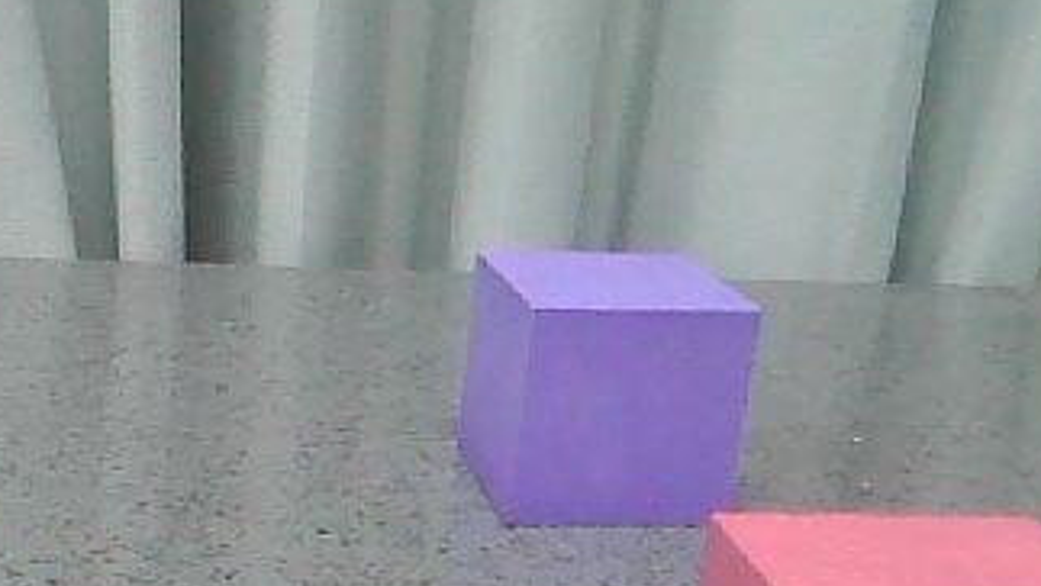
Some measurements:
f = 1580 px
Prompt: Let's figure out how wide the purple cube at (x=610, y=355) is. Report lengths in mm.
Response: About 80 mm.

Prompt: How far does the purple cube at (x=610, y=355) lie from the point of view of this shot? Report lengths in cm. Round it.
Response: Close to 40 cm.

